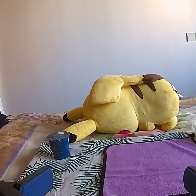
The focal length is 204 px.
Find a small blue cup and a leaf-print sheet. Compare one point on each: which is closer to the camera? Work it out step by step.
Small blue cup: pixel (59, 146), depth: about 53.4 cm
Leaf-print sheet: pixel (74, 175), depth: about 47.2 cm
Depths: 47.2 < 53.4
Closer: leaf-print sheet
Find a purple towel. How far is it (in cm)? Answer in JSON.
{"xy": [153, 169], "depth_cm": 46.5}
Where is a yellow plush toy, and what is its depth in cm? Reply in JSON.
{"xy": [131, 106], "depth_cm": 74.4}
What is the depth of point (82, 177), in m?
0.458
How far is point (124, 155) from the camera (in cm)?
54.3
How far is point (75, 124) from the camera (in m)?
0.690
